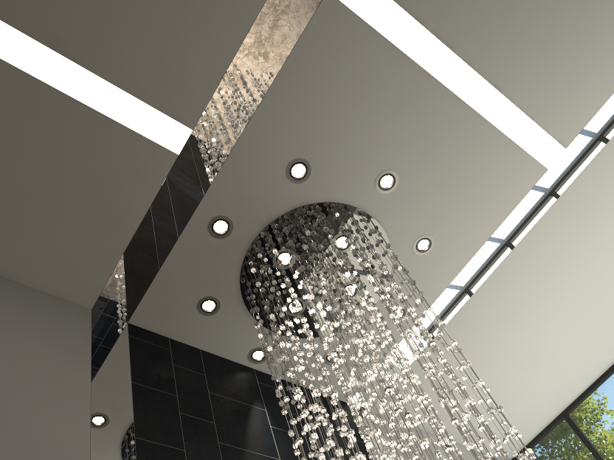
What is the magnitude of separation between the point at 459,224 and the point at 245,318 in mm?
1962

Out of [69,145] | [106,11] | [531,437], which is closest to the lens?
[106,11]

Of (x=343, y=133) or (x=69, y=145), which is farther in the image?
(x=343, y=133)

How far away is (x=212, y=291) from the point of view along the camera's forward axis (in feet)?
16.9

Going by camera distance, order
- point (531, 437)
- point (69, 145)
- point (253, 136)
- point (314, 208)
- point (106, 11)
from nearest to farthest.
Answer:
point (106, 11) → point (69, 145) → point (253, 136) → point (314, 208) → point (531, 437)

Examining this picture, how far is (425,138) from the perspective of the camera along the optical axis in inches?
196

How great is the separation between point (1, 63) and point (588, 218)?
4.70m

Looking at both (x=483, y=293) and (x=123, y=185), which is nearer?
(x=123, y=185)

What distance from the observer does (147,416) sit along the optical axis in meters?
4.24

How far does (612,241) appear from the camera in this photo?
596 cm

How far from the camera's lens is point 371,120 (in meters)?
4.81

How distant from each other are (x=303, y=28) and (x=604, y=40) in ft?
7.43

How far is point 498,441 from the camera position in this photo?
3.31 meters

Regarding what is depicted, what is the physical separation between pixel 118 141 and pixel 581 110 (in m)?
3.48

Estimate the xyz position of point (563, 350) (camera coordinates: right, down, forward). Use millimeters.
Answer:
(2700, 1252, 6546)

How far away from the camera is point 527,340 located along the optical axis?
6.34 meters

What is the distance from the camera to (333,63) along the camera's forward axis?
4555 mm

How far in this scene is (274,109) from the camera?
4.60m

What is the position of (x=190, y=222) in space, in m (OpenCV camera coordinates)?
(-0.86, -0.04, 4.83)

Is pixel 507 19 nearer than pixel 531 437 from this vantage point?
Yes

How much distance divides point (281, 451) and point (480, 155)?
110 inches

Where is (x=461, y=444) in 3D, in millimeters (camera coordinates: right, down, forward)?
(1768, 2416, 6919)

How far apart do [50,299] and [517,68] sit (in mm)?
3810
